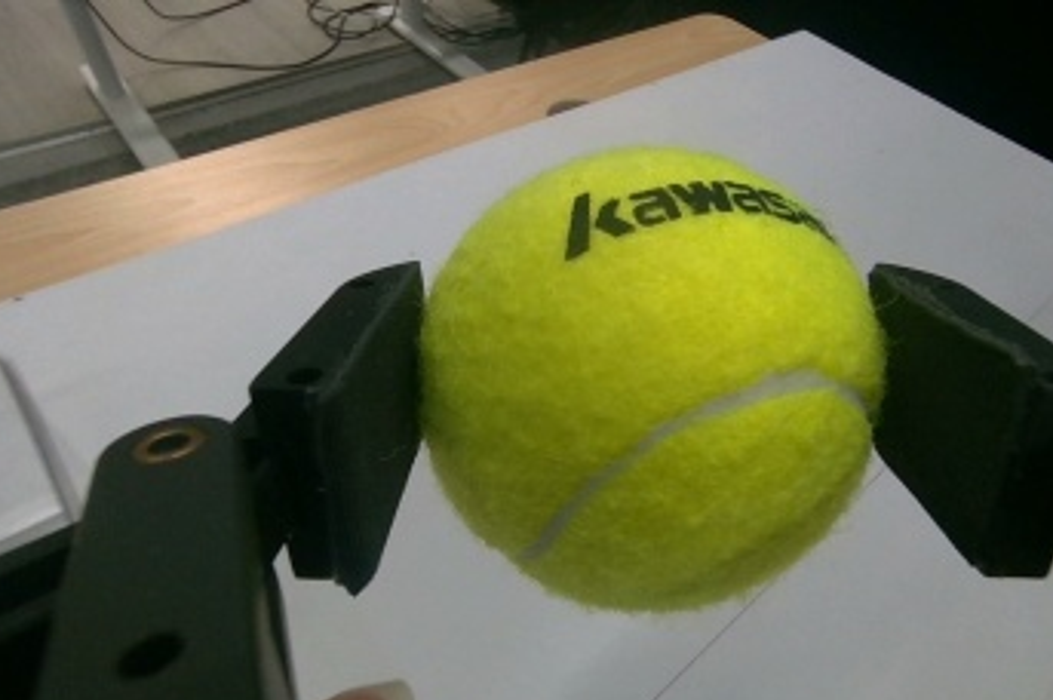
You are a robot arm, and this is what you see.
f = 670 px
(1) How wide is the yellow-green tennis ball, for grasping purposes in mm? Leave out the unit.
Solution: 55
